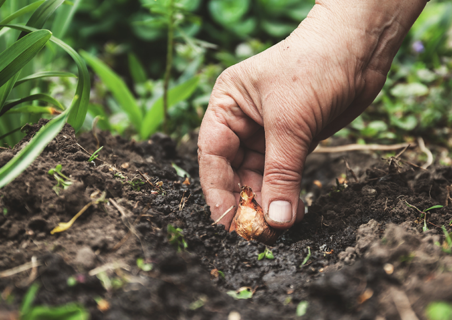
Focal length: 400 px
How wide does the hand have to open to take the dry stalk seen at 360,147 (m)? 0.005 meters
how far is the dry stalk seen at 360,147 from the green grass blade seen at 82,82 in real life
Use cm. 23.7 centimeters
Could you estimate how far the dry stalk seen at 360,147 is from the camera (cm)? 35.2 centimeters
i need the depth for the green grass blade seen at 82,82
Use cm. 23.8 centimeters
